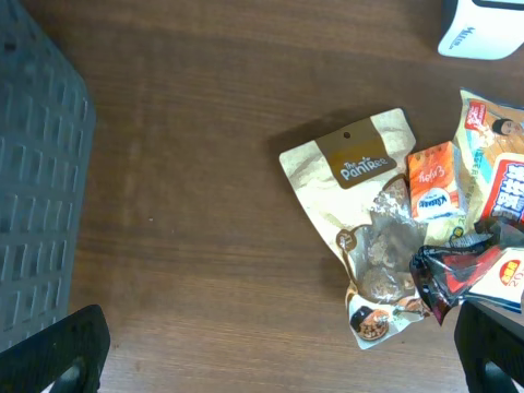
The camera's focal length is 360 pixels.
Input: For alignment with the dark red wrapper at (456, 272), would you move the gripper left or right?
Output: From what I can see, right.
Input: What's the depth to the dark red wrapper at (456, 272)? Round it.
Output: 0.34 m, roughly.
Input: How far should the end effector advance along its axis to be level with the beige pouch at (355, 174)? Round it.
Output: 0.27 m along the approach axis.
Input: For alignment with the small orange packet at (436, 182), what lateral step should the arm take? Round it.
Output: Best guess: 0.15 m to the right.
Input: fingertips to the small orange packet at (436, 182), forward component along the gripper's pointing direction only? Round it.
Output: Approximately 0.25 m.
